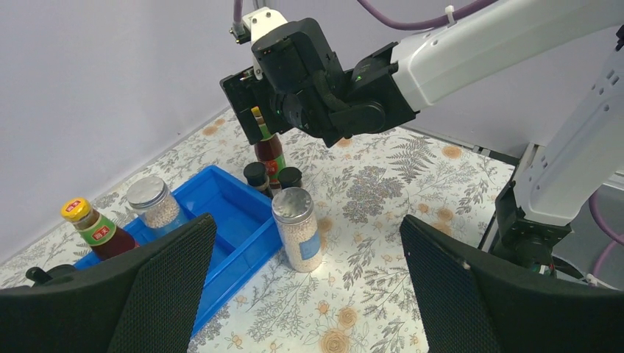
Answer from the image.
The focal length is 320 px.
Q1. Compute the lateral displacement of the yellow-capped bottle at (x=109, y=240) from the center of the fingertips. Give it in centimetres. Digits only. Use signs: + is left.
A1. +29.0

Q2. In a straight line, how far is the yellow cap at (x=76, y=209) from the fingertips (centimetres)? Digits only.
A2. 40.1

